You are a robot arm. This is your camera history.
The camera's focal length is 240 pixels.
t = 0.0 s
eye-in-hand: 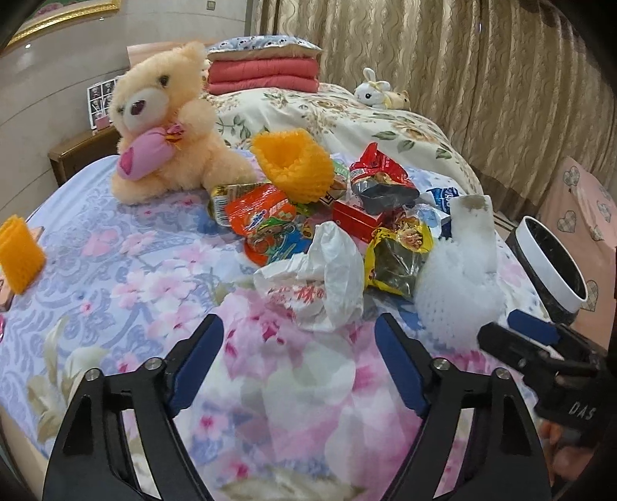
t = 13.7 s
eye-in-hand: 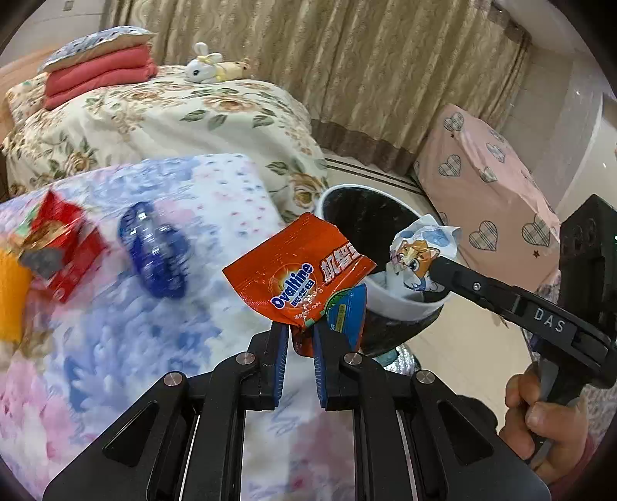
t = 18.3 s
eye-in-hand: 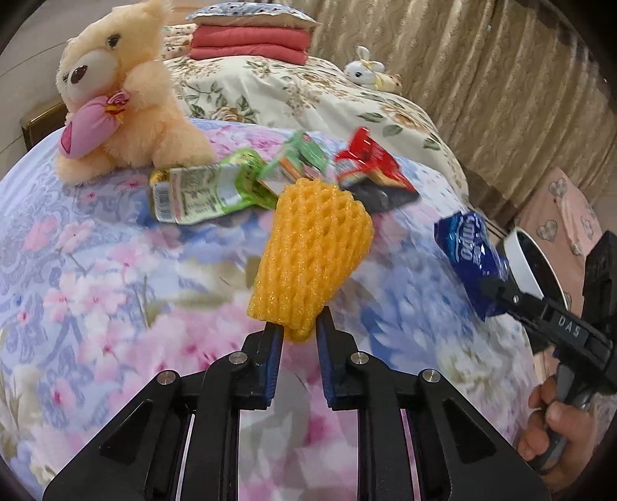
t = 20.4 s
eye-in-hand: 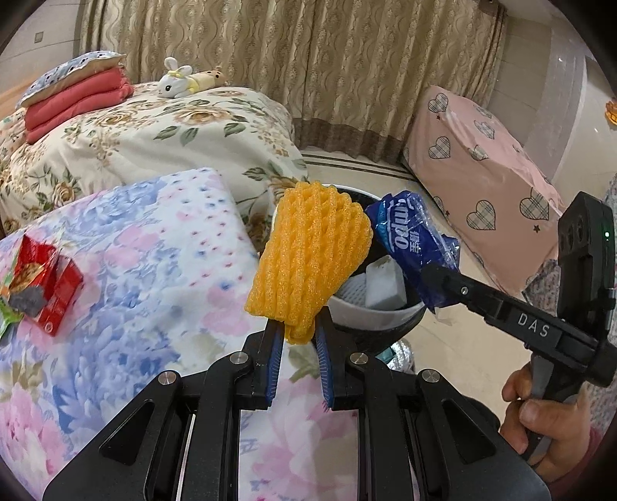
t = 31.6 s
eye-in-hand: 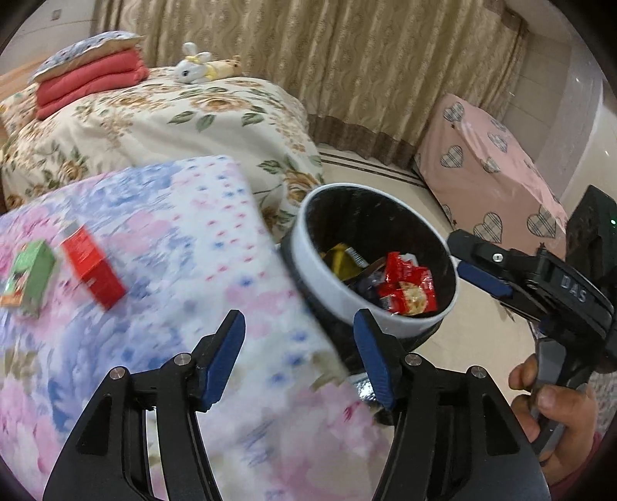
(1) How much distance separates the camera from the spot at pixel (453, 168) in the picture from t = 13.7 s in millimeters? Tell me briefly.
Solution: 1334 mm.
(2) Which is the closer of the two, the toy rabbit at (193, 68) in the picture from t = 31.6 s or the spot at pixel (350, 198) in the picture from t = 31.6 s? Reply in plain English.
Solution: Looks like the spot at pixel (350, 198) in the picture from t = 31.6 s.
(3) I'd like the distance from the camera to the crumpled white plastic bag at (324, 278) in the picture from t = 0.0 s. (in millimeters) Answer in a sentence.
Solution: I'd say 139 mm.
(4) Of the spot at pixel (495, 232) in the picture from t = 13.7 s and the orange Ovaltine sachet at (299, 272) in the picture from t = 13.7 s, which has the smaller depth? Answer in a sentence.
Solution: The orange Ovaltine sachet at (299, 272) in the picture from t = 13.7 s is nearer the lens.
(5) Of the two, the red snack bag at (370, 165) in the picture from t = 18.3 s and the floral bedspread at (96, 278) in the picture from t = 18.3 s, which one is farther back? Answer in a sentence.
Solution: The red snack bag is deeper.
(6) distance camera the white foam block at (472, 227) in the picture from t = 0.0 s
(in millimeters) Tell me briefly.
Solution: 186 mm.
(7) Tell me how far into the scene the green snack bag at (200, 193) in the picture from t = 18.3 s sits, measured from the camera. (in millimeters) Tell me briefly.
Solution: 175 mm from the camera.
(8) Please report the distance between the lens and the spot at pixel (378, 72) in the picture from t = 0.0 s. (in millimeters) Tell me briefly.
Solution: 1309 mm from the camera.
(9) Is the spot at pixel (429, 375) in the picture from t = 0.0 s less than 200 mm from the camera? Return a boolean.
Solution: true
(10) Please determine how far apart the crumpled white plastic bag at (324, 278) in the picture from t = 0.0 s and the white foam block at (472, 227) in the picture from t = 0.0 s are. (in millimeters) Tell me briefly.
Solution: approx 167 mm
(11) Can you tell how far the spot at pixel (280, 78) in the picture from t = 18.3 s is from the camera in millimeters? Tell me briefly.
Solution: Maybe 626 mm.
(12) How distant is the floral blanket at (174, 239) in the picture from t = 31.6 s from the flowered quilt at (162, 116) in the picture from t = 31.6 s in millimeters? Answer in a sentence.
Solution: I get 534 mm.
